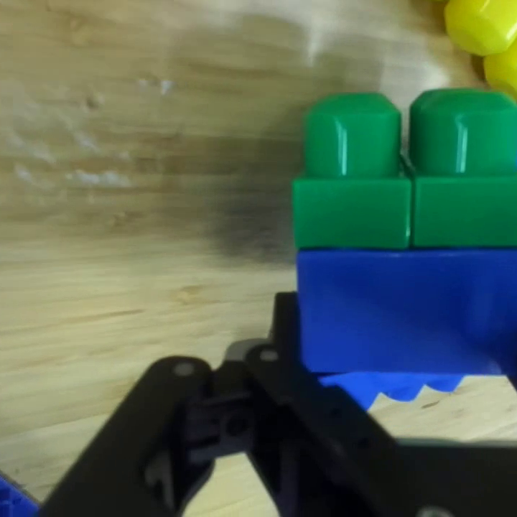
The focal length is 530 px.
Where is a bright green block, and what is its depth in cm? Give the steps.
Position in the image: (472, 209)
Edges: (474, 177), (474, 246)
Span in the image = 246 - 177 = 69 px
Real span ≈ 1.9 cm
Distance from the camera = focal length × real span / span in the image = 530 × 1.9 / 69 = 14.6 cm
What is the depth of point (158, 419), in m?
0.097
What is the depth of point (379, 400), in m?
0.305
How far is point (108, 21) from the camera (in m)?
0.140
